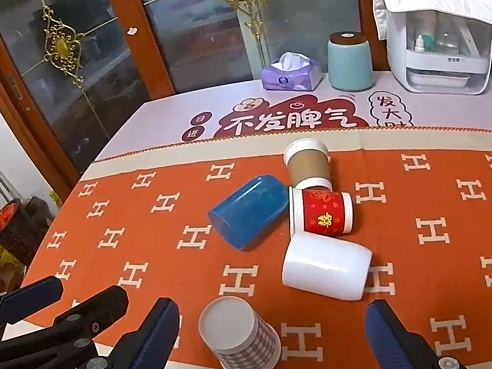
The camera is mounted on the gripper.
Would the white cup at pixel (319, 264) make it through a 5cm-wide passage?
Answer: No
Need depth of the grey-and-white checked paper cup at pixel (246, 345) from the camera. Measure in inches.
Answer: Around 10.1in
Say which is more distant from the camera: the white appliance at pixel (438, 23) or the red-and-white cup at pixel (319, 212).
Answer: The white appliance
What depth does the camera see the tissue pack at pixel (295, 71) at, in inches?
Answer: Around 27.2in
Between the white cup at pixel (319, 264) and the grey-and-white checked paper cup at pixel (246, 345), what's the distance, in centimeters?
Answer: Around 12.1cm
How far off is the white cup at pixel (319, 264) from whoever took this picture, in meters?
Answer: Around 0.324m
